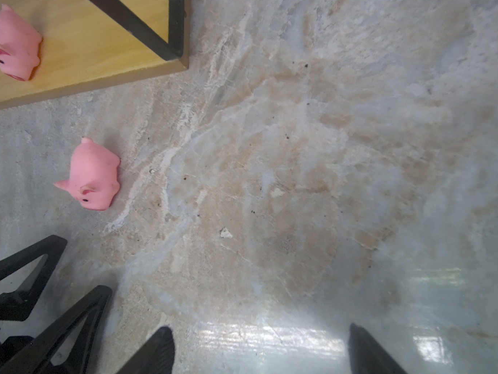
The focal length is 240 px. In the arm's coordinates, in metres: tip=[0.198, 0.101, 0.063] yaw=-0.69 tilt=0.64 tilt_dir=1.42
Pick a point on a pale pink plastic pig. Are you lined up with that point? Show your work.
Pale pink plastic pig: pixel (15, 40)
Where the gripper would land if lowered straight down: (291, 298)
Offset right in the picture ≈ -0.217 m
Offset up in the picture ≈ 0.183 m
Picture right, in the arm's axes = (cos(yaw), sin(yaw)) = (cos(-0.69), sin(-0.69)) = (0.771, -0.637)
Picture up, in the arm's axes = (-sin(yaw), cos(yaw)) = (0.637, 0.771)
Move = offset right * picture right + offset up * picture up = -0.217 * (0.771, -0.637) + 0.183 * (0.637, 0.771) = (-0.051, 0.279) m
New position = tip + move = (0.198, 0.101) + (-0.051, 0.279) = (0.147, 0.380) m
Distance to move = sqrt((-0.051)^2 + 0.279^2) = 0.284 m
Lined up (within 0.02 m)? 0.284 >= 0.02, so no
